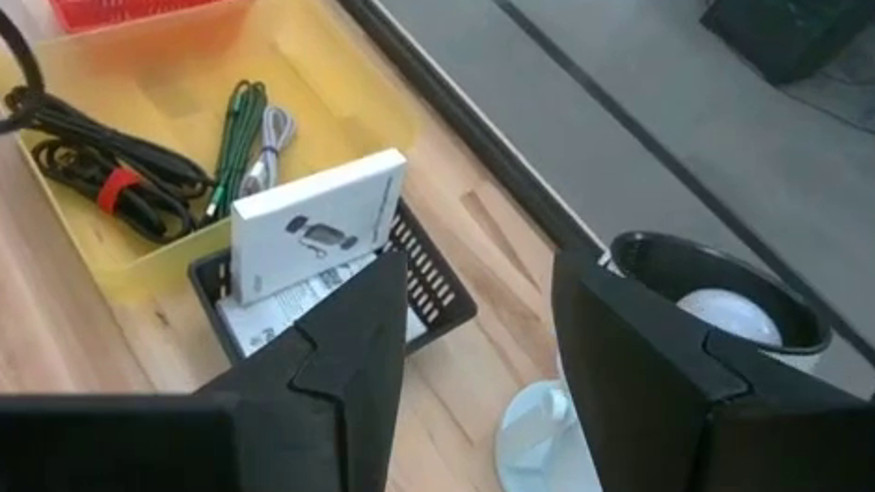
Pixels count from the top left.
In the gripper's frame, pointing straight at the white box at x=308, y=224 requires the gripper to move down.
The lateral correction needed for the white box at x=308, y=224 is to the left.
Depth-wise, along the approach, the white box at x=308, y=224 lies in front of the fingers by 24 cm.
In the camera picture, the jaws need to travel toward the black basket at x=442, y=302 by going down.
